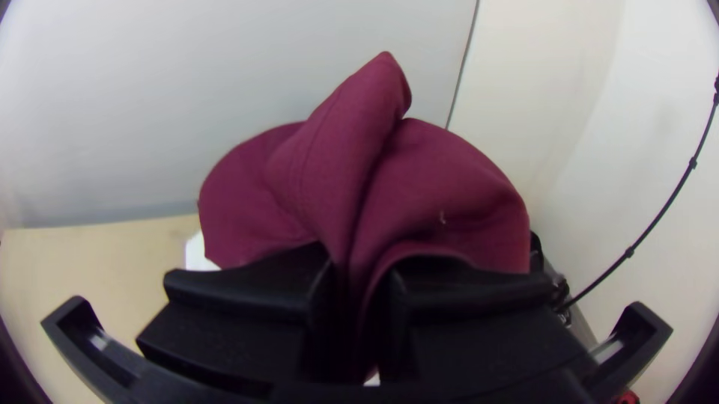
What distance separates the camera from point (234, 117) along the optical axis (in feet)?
1.435

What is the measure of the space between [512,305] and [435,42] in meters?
0.532

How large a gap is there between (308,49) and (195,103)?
9.01 inches

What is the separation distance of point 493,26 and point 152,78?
71.6 cm

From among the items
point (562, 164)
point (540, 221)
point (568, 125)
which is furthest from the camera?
point (540, 221)

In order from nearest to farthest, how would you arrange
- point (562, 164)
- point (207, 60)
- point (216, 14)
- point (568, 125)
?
1. point (216, 14)
2. point (207, 60)
3. point (568, 125)
4. point (562, 164)

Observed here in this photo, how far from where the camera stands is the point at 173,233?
13.94 inches

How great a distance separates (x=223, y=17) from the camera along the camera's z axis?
31.8 centimetres

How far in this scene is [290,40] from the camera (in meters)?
0.385

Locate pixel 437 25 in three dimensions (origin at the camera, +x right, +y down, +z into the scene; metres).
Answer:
(0.156, -0.295, 0.440)

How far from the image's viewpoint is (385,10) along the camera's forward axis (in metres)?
0.396

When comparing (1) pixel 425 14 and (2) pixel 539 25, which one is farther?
(2) pixel 539 25

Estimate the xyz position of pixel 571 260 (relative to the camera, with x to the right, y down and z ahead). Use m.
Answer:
(1.268, 0.536, 1.084)

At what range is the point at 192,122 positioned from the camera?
408 millimetres

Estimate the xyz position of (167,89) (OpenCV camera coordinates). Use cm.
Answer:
(-34.8, -14.9, 35.0)

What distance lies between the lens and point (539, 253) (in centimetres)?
131.4

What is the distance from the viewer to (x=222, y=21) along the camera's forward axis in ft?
1.057

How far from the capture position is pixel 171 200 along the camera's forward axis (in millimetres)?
487

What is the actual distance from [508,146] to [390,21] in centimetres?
58.8

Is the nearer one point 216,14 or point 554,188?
point 216,14

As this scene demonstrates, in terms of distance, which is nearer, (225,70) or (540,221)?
(225,70)

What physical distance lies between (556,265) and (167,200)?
6.319 feet

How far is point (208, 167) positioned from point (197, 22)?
0.978 ft
